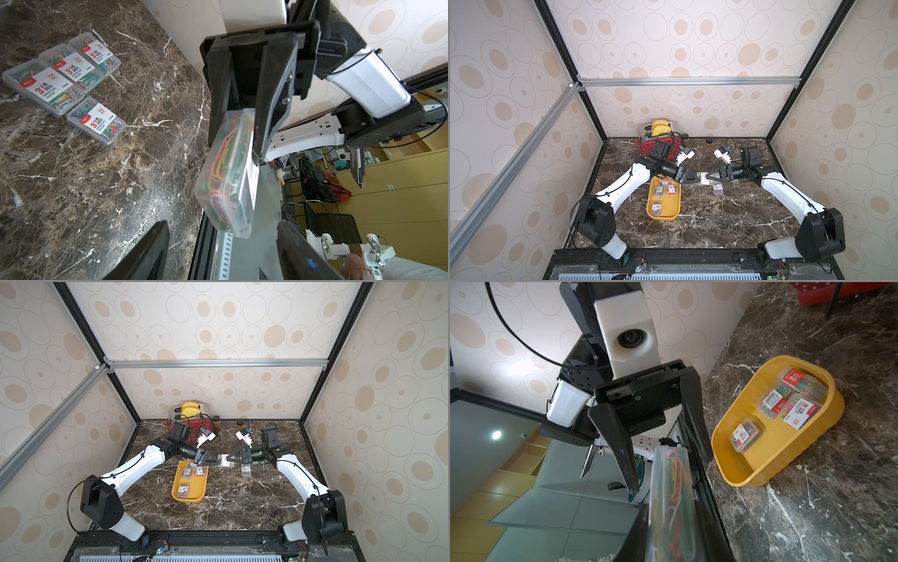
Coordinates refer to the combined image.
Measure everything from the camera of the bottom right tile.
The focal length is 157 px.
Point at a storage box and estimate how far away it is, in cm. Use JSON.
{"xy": [753, 478], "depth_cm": 27.9}
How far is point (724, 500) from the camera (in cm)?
40.2
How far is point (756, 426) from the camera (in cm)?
36.2
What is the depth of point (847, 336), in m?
0.27
